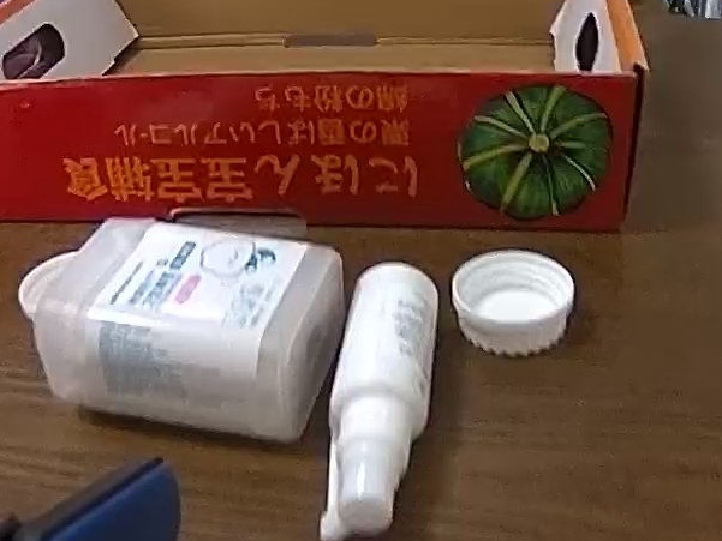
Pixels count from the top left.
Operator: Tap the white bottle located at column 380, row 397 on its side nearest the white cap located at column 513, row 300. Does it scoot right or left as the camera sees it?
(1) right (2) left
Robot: 2
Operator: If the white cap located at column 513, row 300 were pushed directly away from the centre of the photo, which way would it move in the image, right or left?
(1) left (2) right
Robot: 2
